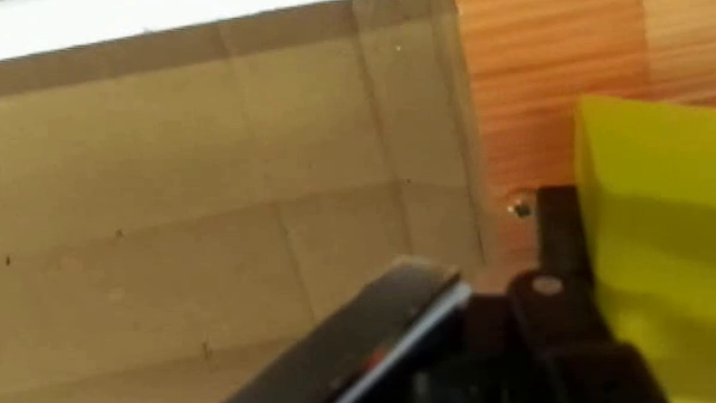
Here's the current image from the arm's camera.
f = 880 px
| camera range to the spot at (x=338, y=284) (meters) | 0.30 |
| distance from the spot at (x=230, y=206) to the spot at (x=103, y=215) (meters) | 0.04 |
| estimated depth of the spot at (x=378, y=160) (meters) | 0.28 |
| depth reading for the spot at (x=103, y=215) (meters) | 0.30 |
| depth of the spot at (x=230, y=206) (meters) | 0.29 |
